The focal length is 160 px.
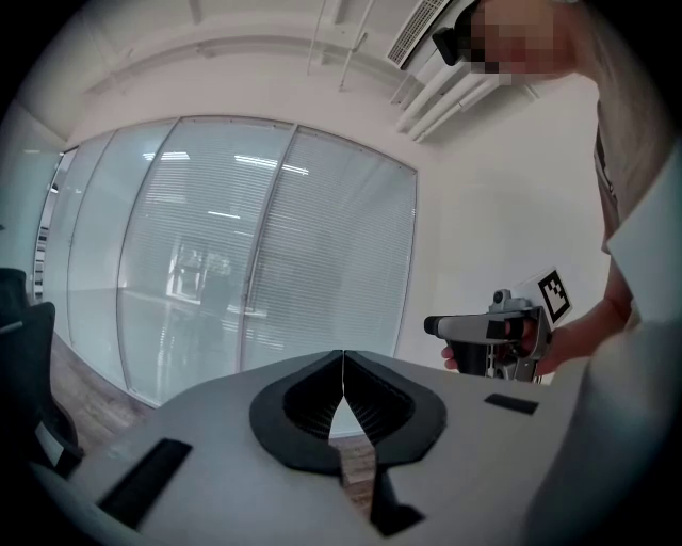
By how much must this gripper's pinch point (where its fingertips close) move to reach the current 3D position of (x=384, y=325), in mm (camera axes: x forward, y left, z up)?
(1049, -313, -342)

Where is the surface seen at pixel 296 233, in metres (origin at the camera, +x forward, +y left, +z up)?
(1.007, 0.291, 0.263)

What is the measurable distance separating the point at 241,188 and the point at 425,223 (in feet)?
4.713

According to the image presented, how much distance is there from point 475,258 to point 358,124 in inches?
58.23

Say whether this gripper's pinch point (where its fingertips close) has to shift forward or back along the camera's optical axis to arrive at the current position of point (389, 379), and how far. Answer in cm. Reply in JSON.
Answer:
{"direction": "back", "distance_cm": 4.0}

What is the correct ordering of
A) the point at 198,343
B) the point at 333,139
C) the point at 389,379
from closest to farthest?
the point at 389,379
the point at 198,343
the point at 333,139

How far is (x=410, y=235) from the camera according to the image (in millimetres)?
1236

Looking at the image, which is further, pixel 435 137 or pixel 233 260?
pixel 435 137

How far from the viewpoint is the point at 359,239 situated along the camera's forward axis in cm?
111.7

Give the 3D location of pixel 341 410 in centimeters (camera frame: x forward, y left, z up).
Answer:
(106.6, 0.0, -110.1)

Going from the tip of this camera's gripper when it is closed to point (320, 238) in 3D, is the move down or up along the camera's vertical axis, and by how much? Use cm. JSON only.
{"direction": "up", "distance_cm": 28.6}

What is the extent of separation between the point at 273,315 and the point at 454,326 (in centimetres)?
99.2

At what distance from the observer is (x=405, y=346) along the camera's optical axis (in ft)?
3.836

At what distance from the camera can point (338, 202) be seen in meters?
1.083

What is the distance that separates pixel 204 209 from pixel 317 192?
0.776m

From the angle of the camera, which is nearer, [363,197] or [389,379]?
[389,379]

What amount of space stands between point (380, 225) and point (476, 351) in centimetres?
111.2

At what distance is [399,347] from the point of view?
116.5 centimetres

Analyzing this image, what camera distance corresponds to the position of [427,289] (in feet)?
4.031

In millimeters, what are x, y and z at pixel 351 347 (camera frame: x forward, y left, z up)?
(1084, -68, -526)

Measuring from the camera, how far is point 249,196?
90.8cm

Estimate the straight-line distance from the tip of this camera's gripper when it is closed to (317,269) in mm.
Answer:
944

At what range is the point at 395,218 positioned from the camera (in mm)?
1203

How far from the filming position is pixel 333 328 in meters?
1.053

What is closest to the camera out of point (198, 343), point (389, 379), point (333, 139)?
point (389, 379)

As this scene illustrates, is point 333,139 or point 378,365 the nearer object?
point 378,365

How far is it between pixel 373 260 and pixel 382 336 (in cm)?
57.5
